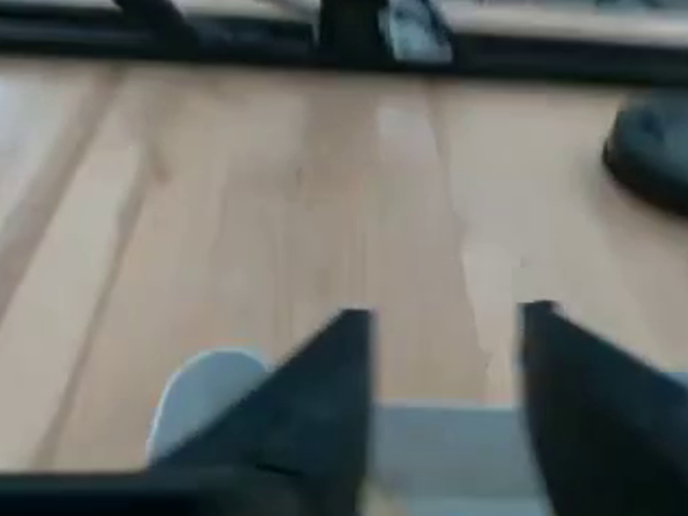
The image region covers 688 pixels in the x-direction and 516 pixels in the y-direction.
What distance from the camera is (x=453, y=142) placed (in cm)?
49.1

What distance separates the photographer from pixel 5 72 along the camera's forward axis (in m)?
0.527

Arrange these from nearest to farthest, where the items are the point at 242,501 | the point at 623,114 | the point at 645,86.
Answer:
the point at 242,501 → the point at 623,114 → the point at 645,86

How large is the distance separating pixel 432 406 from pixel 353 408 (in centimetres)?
17.5

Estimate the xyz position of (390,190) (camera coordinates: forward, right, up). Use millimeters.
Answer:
(444, 30, 43)

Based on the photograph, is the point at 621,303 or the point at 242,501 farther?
the point at 621,303

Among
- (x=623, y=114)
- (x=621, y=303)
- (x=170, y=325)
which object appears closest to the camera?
(x=170, y=325)

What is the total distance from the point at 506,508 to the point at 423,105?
33.4 cm

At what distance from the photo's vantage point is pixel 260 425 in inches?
2.73

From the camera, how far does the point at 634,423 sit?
0.066m

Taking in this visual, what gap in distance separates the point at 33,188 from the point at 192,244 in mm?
111

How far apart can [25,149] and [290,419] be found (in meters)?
0.441

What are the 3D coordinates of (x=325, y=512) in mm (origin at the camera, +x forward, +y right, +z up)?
(70, -2, -24)

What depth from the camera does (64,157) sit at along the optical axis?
449 millimetres

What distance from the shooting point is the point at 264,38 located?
56.1cm

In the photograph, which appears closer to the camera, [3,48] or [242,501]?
[242,501]

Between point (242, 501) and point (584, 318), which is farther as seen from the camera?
point (584, 318)

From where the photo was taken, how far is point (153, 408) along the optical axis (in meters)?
0.313

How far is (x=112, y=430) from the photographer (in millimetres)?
304

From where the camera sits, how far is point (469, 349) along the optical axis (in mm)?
348

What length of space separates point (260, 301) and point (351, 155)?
14.8 cm

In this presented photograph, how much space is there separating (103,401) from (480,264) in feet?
0.678

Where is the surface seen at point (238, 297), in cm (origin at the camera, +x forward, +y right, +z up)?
(36.7, -5.3, -1.9)
